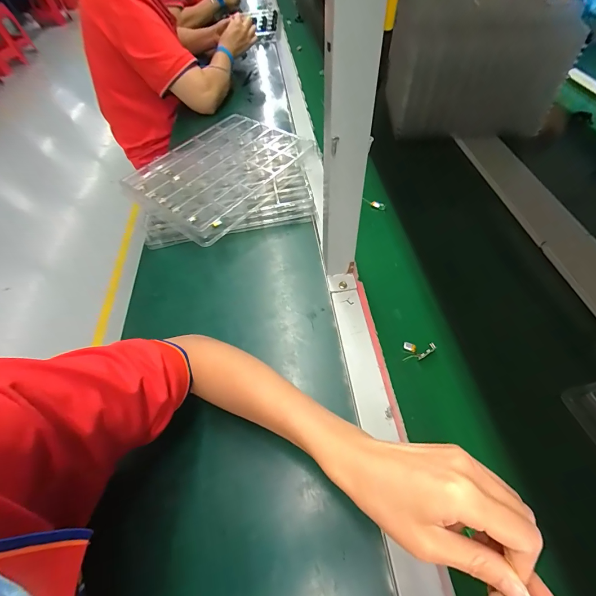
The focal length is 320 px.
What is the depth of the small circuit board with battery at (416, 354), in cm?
41.5
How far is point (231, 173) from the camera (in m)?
0.58
